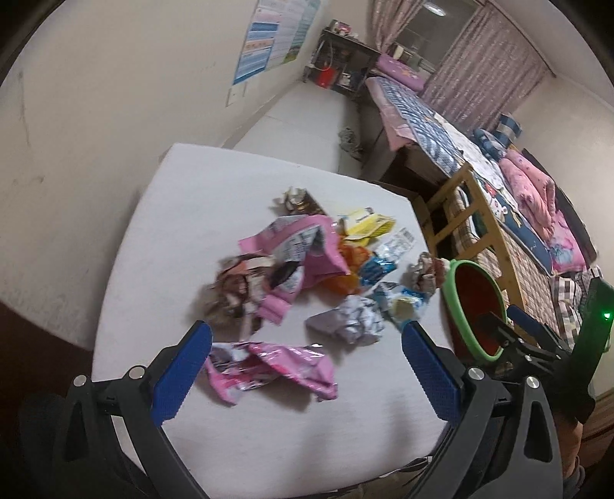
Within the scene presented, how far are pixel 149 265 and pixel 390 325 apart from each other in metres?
0.34

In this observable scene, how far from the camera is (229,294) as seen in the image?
21.6 cm

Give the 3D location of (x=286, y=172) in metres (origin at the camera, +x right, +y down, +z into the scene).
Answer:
(-0.040, -0.162, 0.423)

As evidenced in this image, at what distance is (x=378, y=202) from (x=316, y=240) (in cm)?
27.9

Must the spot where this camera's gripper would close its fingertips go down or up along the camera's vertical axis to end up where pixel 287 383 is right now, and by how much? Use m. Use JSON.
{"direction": "down", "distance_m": 0.107}

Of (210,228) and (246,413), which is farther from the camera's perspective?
(210,228)

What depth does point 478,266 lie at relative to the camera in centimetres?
46.7

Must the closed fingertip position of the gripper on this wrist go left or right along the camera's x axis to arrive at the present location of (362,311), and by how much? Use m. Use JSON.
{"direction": "right", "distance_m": 0.065}

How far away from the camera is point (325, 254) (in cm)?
26.1

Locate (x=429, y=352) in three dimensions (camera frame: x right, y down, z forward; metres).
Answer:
(0.049, 0.038, 0.082)

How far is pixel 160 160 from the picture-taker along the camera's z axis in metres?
0.53

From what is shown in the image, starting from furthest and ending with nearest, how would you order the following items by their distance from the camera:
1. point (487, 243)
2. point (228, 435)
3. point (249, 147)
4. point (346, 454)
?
point (249, 147) → point (487, 243) → point (346, 454) → point (228, 435)

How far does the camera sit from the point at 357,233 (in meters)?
0.34

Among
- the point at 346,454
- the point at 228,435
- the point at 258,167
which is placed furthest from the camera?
the point at 258,167

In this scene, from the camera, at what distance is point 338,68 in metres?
2.11

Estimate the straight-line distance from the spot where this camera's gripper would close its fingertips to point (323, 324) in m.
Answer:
0.15

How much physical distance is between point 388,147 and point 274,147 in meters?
0.63

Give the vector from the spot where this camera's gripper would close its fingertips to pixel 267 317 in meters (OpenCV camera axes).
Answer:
(-0.039, 0.022, 0.090)

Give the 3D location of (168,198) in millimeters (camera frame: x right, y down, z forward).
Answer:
(-211, -91, 305)

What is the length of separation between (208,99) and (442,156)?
37.26 inches

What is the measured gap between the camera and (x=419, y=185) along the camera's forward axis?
97.6cm

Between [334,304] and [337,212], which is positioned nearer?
[334,304]

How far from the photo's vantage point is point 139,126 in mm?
364

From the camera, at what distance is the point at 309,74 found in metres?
2.13

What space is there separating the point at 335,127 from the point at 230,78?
1.15 meters

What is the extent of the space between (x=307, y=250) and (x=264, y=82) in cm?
130.8
